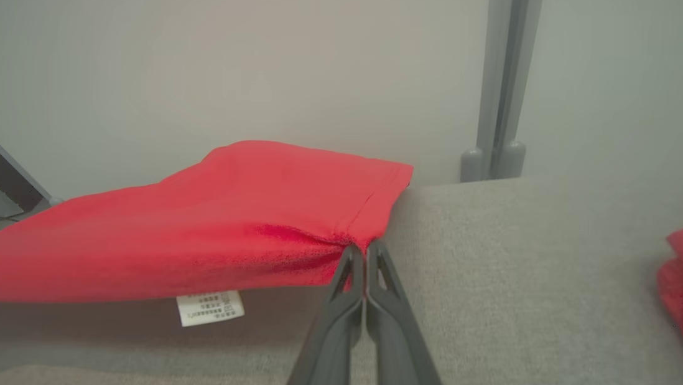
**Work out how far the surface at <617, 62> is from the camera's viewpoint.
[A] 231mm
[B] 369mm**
B

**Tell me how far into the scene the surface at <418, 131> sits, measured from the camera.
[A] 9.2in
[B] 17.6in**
B

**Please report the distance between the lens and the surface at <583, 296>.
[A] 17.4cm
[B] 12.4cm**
A

